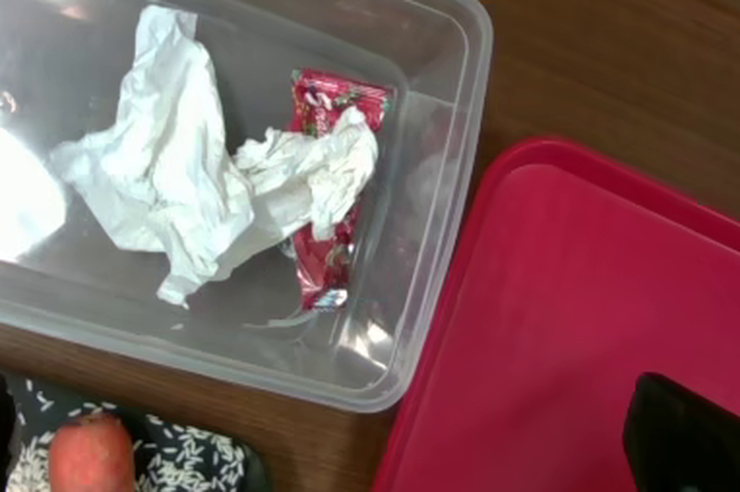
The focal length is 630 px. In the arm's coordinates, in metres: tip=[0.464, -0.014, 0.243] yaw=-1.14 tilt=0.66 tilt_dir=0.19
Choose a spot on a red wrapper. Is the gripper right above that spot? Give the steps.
Red wrapper: pixel (328, 93)
Going straight down, the gripper lands at: (236, 328)
Error right in the picture ≈ 0.044 m
Error up in the picture ≈ 0.127 m
Picture right, in the arm's axes = (cos(yaw), sin(yaw)) = (cos(-1.14), sin(-1.14)) = (0.418, -0.909)
Picture up, in the arm's axes = (-sin(yaw), cos(yaw)) = (0.909, 0.418)
Move = error right × picture right + error up × picture up = 0.044 × (0.418, -0.909) + 0.127 × (0.909, 0.418) = (0.134, 0.013) m
Target = tip + move = (0.464, -0.014) + (0.134, 0.013) = (0.598, -0.001) m
Distance to move = √(0.134² + 0.013²) = 0.135 m
Lined up (within 0.02 m)? 0.135 ≥ 0.02, so no
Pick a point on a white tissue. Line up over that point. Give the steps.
White tissue: pixel (194, 204)
Going straight down, the gripper lands at: (236, 328)
Error right in the picture ≈ -0.024 m
Error up in the picture ≈ 0.061 m
Picture right, in the arm's axes = (cos(yaw), sin(yaw)) = (cos(-1.14), sin(-1.14)) = (0.418, -0.909)
Picture up, in the arm's axes = (-sin(yaw), cos(yaw)) = (0.909, 0.418)
Move = error right × picture right + error up × picture up = -0.024 × (0.418, -0.909) + 0.061 × (0.909, 0.418) = (0.045, 0.047) m
Target = tip + move = (0.464, -0.014) + (0.045, 0.047) = (0.509, 0.033) m
Distance to move = √(0.045² + 0.047²) = 0.065 m
Lined up already (within 0.02 m)? 0.065 ≥ 0.02, so no
